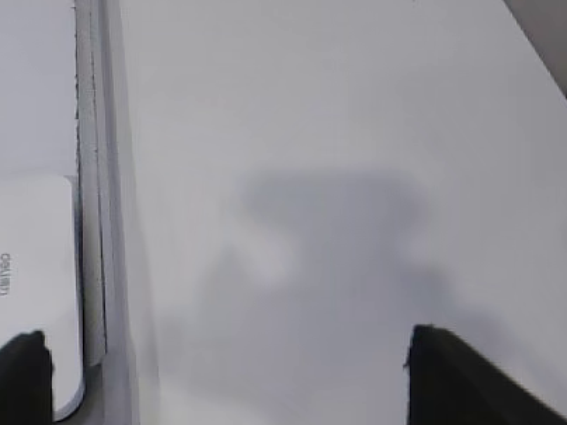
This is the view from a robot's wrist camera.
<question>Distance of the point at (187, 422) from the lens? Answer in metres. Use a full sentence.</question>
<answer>From where the picture was taken, the point at (187, 422) is about 0.315 m away.</answer>
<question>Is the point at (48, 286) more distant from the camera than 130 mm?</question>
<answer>Yes.</answer>
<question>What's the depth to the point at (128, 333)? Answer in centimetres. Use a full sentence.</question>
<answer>The point at (128, 333) sits 34.2 cm from the camera.</answer>
